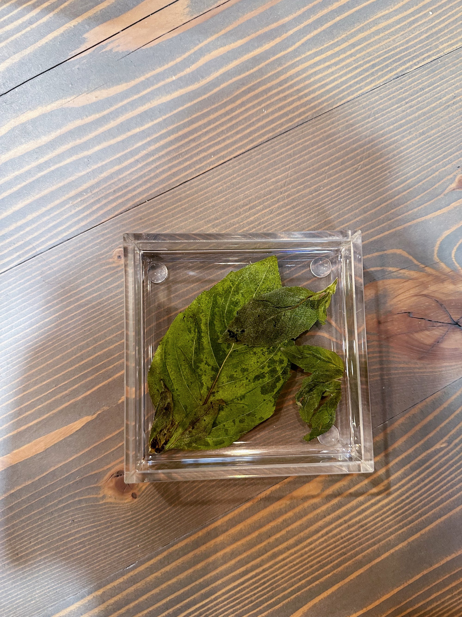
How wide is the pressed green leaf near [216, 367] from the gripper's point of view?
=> About 0.053 m, judging by the image.
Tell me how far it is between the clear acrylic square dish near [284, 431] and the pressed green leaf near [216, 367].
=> approx 0.042 m
